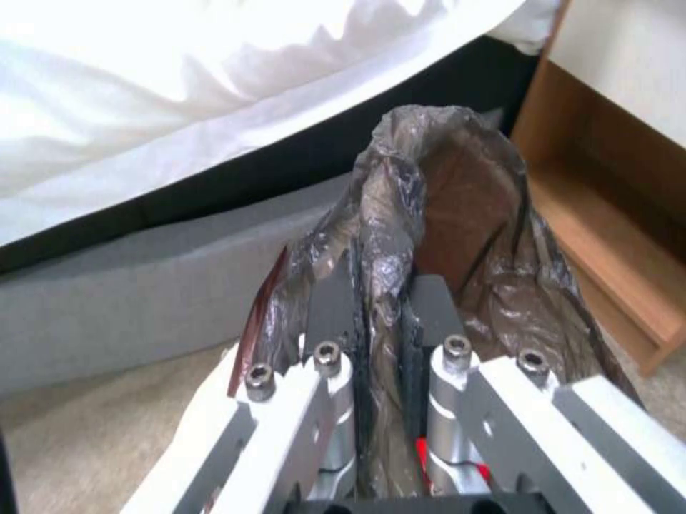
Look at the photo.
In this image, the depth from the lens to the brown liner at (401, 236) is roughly 12.0 cm.
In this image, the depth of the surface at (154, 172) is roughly 36.4 cm.
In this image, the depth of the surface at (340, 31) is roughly 37.6 cm.
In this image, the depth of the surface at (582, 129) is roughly 92.8 cm.
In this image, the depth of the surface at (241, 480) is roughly 6.5 cm.
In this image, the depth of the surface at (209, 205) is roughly 46.4 cm.
